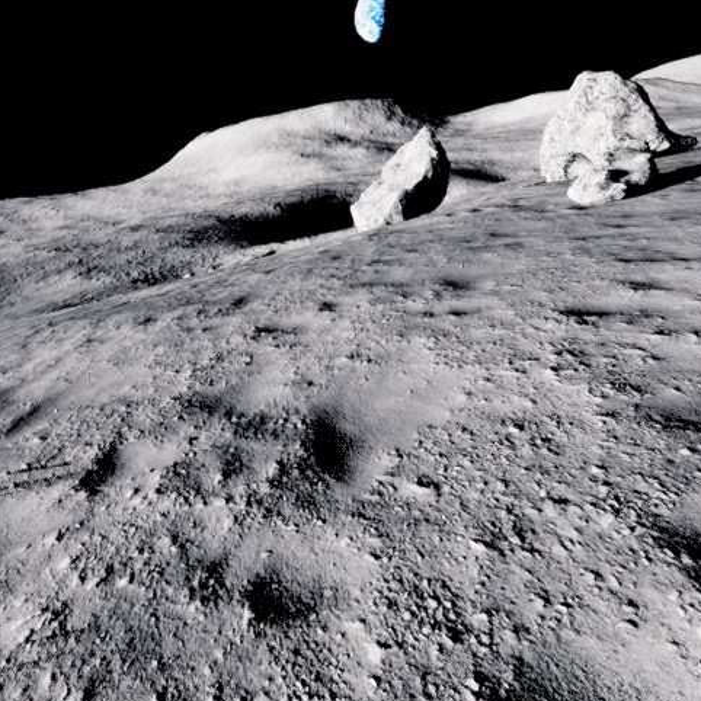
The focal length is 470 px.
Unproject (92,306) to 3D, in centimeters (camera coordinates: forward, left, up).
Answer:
(2140, 1193, 204)

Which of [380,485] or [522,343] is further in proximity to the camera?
[522,343]

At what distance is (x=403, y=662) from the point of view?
6.20 ft

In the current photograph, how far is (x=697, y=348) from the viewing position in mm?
3707

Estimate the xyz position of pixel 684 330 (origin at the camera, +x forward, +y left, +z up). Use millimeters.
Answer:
(4028, -2871, 167)

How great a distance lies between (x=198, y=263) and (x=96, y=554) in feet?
250

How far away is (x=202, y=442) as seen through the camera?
13.1ft

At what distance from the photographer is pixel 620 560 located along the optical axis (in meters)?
2.12

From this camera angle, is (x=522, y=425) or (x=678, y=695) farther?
(x=522, y=425)

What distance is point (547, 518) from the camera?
7.99 feet

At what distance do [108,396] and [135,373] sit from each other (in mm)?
661

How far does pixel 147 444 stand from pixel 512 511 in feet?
10.4

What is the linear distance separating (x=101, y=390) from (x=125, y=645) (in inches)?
168

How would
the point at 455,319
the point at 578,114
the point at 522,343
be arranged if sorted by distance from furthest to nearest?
the point at 578,114
the point at 455,319
the point at 522,343

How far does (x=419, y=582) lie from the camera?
2.23 meters

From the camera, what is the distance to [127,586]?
2.59 metres

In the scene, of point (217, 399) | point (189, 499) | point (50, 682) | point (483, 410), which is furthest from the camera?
point (217, 399)

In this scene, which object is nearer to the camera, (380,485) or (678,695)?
(678,695)

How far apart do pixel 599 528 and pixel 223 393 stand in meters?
3.71

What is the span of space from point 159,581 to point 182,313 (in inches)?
281

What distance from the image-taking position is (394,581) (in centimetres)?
227

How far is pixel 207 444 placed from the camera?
156 inches

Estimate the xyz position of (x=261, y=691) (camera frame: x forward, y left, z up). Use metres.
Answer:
(1.90, 0.37, -1.39)
